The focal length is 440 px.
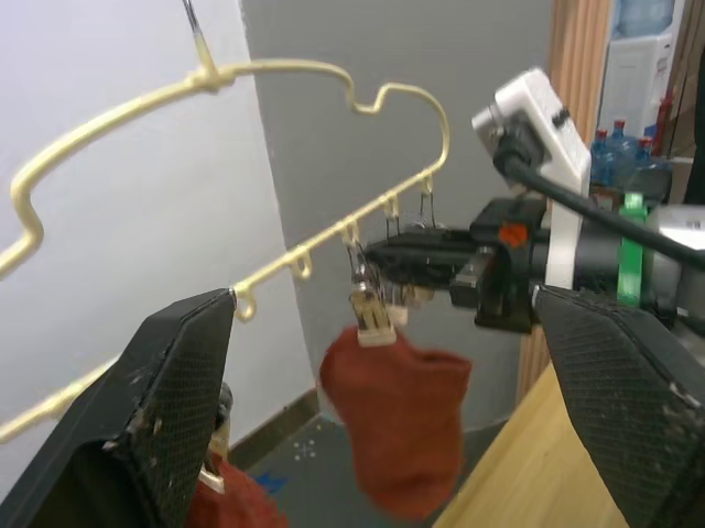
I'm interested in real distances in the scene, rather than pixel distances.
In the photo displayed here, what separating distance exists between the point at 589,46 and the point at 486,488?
41.0cm

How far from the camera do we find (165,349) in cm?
7.0

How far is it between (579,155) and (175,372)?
0.592 ft

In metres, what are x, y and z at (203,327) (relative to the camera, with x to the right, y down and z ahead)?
(-0.027, 0.014, 0.083)

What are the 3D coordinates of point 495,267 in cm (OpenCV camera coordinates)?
(7.0, 0.5, 19.9)

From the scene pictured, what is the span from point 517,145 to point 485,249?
0.179 feet

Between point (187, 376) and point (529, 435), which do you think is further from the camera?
point (529, 435)

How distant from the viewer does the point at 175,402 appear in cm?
6.9

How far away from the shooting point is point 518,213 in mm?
204

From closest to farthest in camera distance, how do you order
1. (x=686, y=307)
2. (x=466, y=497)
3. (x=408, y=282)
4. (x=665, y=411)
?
(x=665, y=411) < (x=686, y=307) < (x=408, y=282) < (x=466, y=497)

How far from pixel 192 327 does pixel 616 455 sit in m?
0.078

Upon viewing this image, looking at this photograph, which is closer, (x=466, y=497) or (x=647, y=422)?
(x=647, y=422)

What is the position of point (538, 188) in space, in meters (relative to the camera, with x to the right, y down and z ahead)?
(0.066, -0.023, 0.146)

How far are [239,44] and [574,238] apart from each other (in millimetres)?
914

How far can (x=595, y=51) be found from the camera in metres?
0.402

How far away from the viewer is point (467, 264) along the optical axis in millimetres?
194

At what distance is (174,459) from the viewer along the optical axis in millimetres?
68

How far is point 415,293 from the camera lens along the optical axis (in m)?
0.238

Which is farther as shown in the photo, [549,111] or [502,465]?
[502,465]

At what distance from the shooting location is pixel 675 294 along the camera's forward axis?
165 millimetres

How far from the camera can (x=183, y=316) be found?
0.081 m

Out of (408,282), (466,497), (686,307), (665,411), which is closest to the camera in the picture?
(665,411)

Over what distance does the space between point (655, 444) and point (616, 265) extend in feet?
0.448
